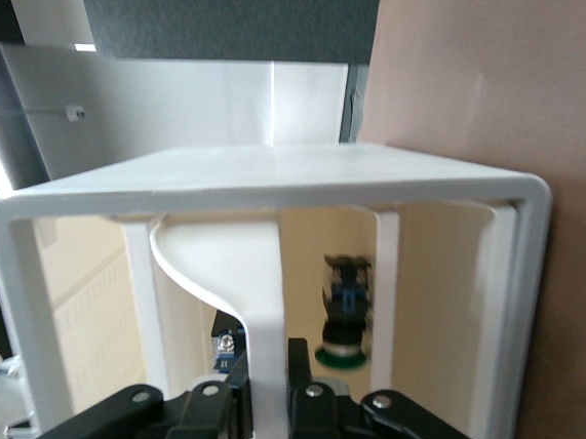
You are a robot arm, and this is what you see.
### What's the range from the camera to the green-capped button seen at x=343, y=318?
27.4 cm

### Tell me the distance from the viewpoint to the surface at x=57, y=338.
23.2 cm

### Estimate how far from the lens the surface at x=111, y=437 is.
9.7 cm

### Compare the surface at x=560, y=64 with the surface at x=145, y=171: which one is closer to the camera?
the surface at x=560, y=64

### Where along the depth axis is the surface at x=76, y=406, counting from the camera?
24.9 cm

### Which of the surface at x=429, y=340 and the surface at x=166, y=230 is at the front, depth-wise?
the surface at x=166, y=230

